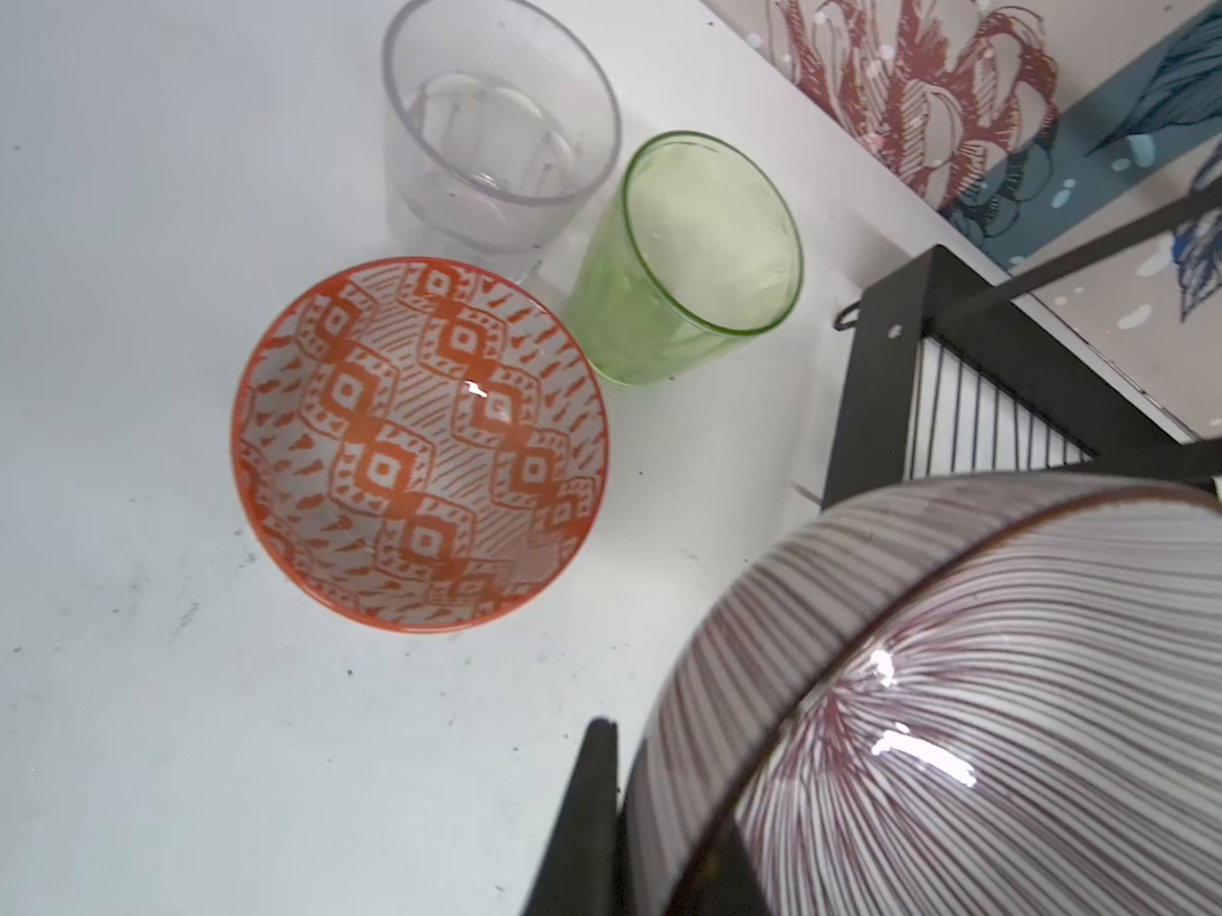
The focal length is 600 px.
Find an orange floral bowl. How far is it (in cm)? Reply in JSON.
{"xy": [421, 417], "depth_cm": 24.2}
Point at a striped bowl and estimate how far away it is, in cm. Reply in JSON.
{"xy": [976, 734], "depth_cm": 11.6}
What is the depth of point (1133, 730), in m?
0.107
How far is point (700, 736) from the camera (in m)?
0.066
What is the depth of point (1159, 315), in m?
0.528
